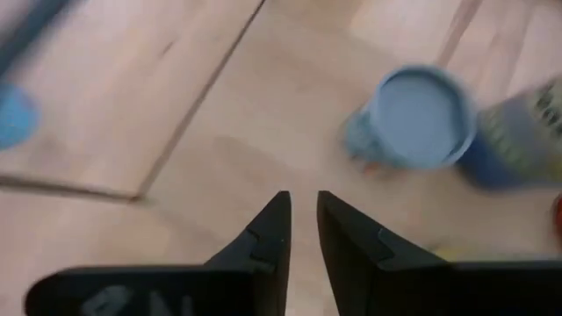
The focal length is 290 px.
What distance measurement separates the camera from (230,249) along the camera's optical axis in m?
0.062

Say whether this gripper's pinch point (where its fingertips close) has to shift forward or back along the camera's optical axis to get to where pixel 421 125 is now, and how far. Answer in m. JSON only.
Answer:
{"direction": "forward", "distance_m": 0.061}

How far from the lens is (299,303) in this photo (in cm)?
20.9

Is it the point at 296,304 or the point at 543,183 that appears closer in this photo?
the point at 543,183

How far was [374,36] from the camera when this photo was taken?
11.55 inches

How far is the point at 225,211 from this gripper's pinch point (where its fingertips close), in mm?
107

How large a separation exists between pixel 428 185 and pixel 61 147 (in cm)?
30.6

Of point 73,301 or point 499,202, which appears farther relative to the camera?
point 499,202

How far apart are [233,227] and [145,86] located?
6.25 inches

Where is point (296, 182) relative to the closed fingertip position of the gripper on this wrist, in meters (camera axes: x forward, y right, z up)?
(0.101, 0.001, 0.001)

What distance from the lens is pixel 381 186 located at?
0.215 meters

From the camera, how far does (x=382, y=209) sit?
212mm

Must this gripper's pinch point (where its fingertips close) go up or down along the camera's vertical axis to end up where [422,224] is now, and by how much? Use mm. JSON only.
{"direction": "down", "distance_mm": 31}

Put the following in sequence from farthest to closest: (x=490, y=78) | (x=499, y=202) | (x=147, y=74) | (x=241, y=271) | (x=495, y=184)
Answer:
(x=490, y=78) → (x=147, y=74) → (x=499, y=202) → (x=495, y=184) → (x=241, y=271)

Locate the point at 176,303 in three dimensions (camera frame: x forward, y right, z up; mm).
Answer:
(34, -13, -18)

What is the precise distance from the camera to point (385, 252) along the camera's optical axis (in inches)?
2.42

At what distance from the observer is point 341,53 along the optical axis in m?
0.235

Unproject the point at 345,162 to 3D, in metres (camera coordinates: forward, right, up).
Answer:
(0.216, 0.049, -0.004)

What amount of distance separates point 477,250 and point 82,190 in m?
0.319

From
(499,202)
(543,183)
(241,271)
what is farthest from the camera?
(499,202)

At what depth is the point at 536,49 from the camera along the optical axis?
30.7 centimetres

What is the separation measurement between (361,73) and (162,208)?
18.5 centimetres

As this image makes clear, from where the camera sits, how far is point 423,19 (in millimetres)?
303

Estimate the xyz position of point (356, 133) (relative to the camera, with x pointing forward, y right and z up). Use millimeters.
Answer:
(200, 53, 17)

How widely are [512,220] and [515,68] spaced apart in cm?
18.0

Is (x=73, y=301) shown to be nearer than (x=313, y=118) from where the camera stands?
Yes

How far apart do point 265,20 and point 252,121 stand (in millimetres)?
88
